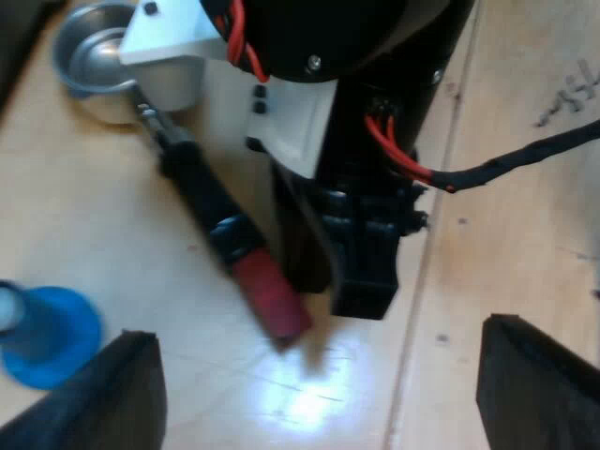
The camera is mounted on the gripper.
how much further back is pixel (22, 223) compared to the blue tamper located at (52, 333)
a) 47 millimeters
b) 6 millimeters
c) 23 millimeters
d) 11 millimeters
a)
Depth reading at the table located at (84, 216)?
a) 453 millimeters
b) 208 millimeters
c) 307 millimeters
c)
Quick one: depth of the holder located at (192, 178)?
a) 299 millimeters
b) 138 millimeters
a)
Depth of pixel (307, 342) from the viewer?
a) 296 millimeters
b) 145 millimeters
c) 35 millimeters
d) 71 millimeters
a)
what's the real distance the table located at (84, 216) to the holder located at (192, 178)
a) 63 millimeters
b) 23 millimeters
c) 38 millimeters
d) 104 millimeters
a)
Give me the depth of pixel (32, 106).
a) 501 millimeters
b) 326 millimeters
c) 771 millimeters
b)
